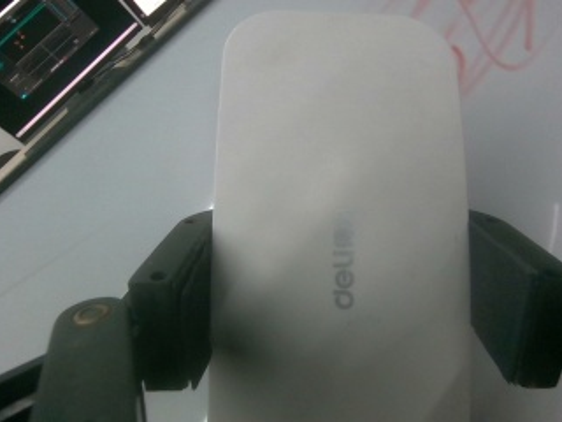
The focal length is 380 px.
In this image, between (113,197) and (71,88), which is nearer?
(113,197)

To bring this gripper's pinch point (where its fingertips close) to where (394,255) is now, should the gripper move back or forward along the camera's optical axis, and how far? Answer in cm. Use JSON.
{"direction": "back", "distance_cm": 2.5}

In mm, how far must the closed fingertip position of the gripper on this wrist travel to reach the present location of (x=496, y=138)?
65

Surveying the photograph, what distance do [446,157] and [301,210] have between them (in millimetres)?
38

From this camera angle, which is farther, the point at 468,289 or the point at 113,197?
the point at 113,197

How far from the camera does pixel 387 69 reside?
0.10m

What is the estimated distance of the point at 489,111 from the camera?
0.407 feet

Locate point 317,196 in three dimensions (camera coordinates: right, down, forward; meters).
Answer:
(0.009, -0.004, 0.090)

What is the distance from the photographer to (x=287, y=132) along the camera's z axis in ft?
0.30

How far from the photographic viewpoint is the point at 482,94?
4.92 inches

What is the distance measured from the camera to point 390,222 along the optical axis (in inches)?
3.50

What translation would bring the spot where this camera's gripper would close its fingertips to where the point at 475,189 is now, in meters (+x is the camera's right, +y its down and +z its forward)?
(0.047, -0.015, 0.007)

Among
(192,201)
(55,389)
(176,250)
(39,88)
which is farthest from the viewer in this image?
(39,88)

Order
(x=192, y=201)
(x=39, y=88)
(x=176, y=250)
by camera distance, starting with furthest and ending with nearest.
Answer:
1. (x=39, y=88)
2. (x=192, y=201)
3. (x=176, y=250)

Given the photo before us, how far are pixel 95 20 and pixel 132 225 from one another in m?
1.58

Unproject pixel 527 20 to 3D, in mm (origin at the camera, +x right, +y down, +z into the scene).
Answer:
(86, -67, 128)

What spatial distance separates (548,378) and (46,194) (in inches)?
5.48

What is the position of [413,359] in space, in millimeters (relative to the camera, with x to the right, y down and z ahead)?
(30, 34, 84)

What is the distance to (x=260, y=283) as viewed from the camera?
0.09 m

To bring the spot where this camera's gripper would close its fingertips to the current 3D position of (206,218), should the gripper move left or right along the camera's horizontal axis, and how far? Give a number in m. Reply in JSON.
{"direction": "left", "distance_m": 0.034}

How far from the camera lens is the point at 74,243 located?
120mm

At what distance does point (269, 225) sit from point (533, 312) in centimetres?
5.6

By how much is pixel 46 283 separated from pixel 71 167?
1.42 inches

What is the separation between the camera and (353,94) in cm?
9.4

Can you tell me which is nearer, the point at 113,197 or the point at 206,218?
the point at 206,218

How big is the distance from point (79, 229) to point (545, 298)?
4.82 inches

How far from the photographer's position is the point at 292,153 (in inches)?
3.62
